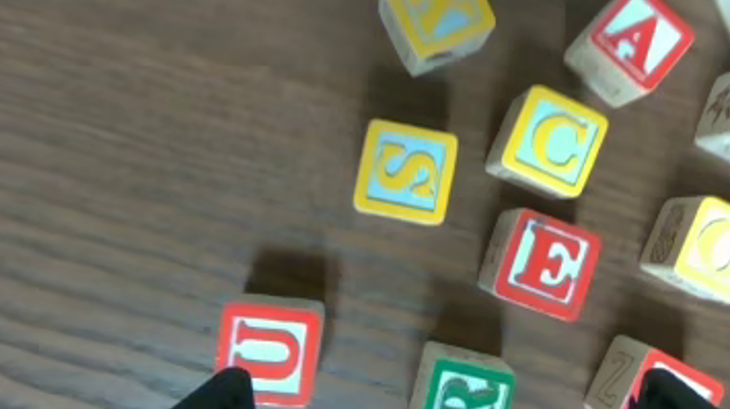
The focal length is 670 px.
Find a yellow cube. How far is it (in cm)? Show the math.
Pixel: (408, 155)
Endpoints: (359, 163), (450, 181)
Size in pixels = sqrt((450 - 359)^2 + (181 - 163)^2) = 93 px
Real size ≈ 3.0 cm
Depth = focal length * real size / size in pixels = 670 * 3.0 / 93 = 21.6 cm
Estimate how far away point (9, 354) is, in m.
0.225
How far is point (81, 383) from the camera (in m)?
0.227
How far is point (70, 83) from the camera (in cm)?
23.4
